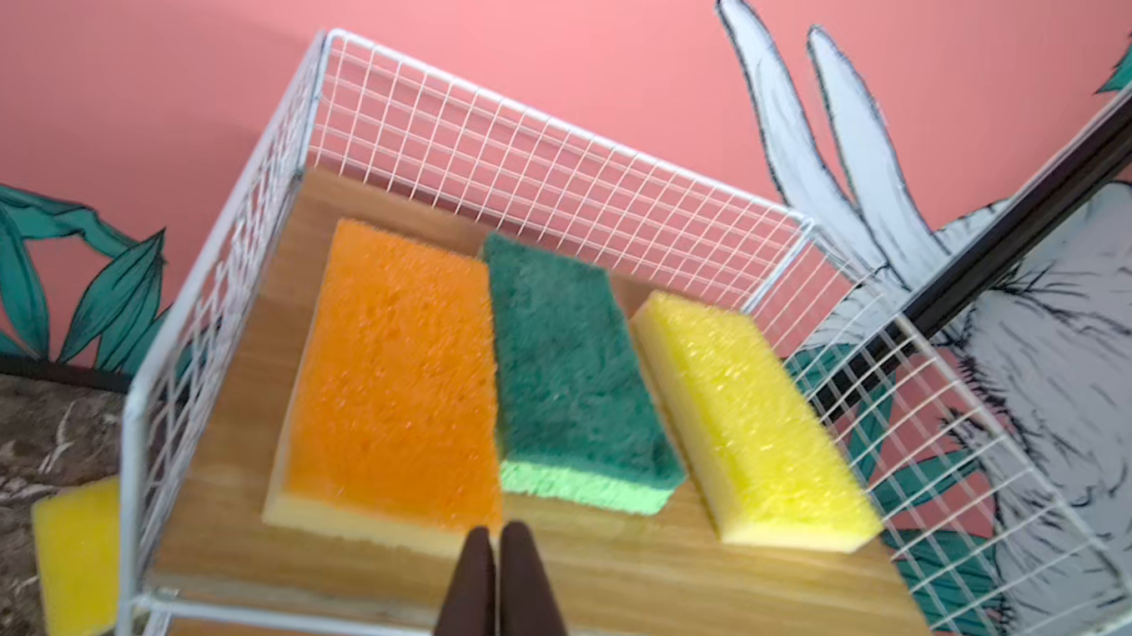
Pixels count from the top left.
> Tell me the width of the orange sponge at (384, 453) in the real world. (in meters)
Close to 0.066 meters.
> Which is the far one, the green sponge at (584, 447) or the orange sponge at (384, 453)?
The green sponge, it's more distant.
> Roughly how long would you say the orange sponge at (384, 453) is? (in meters)
Roughly 0.112 meters.
